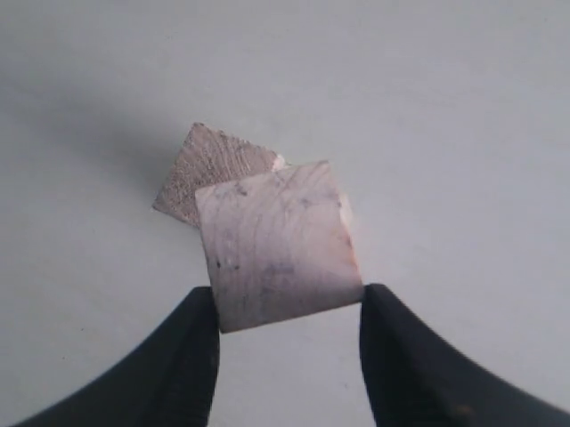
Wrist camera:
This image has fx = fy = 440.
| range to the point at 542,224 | 35.0 cm |
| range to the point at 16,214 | 46.0 cm |
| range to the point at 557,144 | 36.3 cm |
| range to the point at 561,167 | 35.8 cm |
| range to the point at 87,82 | 48.2 cm |
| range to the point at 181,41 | 47.0 cm |
